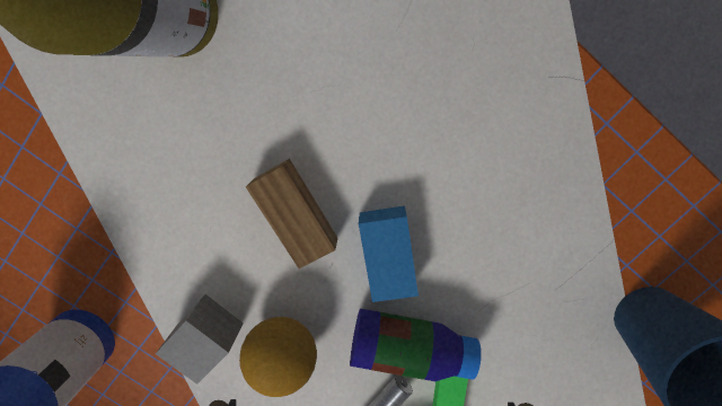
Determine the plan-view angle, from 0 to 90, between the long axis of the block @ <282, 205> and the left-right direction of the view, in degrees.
61°
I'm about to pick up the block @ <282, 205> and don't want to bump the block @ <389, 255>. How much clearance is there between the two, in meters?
0.019 m
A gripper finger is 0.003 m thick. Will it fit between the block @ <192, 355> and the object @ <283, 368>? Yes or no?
Yes
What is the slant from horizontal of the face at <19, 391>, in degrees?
61°
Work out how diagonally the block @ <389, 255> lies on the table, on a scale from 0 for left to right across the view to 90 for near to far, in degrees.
81°
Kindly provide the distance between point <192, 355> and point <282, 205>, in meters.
0.131 m
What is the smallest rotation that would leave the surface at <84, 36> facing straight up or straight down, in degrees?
64°
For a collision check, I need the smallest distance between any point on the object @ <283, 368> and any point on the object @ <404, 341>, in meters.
0.025 m
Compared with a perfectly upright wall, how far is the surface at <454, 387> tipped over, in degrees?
90°
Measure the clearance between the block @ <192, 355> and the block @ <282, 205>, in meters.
0.079 m
